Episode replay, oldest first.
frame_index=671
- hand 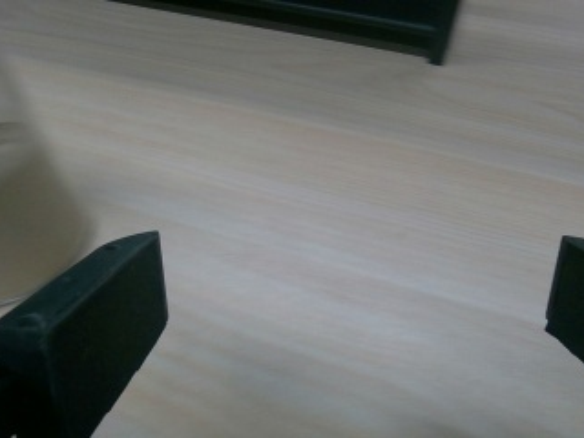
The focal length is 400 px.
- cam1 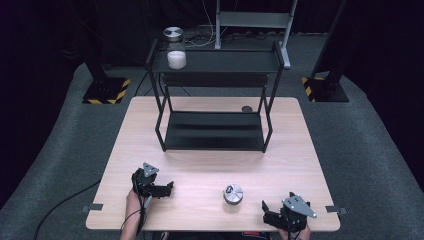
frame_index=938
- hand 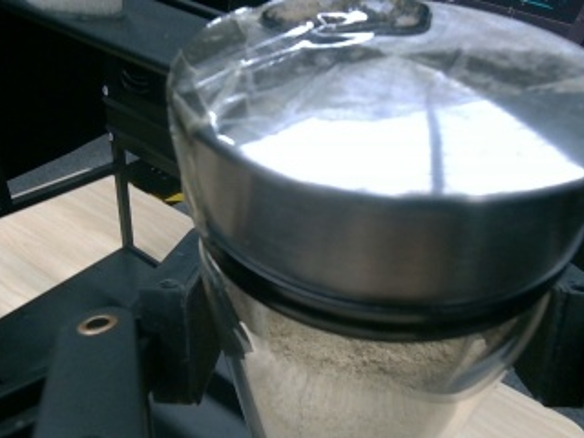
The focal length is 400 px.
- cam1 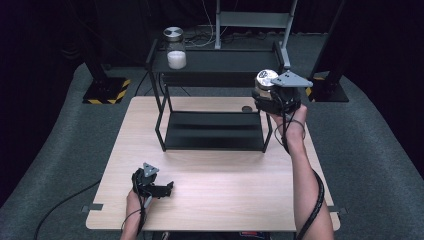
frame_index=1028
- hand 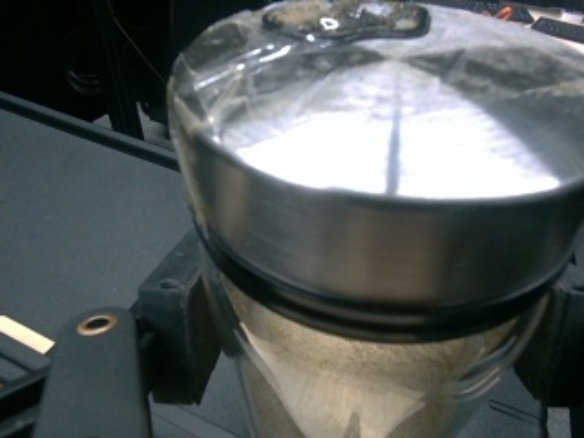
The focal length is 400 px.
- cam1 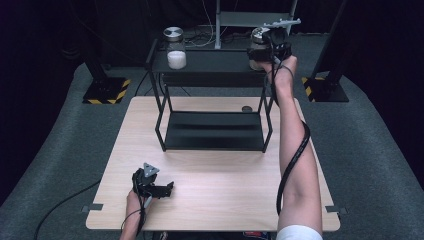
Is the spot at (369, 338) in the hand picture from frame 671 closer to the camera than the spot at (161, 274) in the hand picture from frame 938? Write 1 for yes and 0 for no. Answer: 0
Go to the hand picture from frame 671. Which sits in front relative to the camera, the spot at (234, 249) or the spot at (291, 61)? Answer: spot at (234, 249)
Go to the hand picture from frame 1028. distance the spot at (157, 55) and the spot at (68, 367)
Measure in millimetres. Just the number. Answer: 1728
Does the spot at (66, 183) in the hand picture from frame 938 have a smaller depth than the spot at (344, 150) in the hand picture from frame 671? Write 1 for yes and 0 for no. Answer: 0
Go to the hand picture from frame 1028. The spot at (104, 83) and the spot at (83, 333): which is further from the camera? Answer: spot at (104, 83)
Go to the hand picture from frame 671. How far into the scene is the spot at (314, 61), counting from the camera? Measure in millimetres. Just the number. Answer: 245
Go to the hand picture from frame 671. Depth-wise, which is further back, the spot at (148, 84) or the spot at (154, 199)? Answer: spot at (148, 84)
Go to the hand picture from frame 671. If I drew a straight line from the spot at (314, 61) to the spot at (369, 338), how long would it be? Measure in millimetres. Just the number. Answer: 183
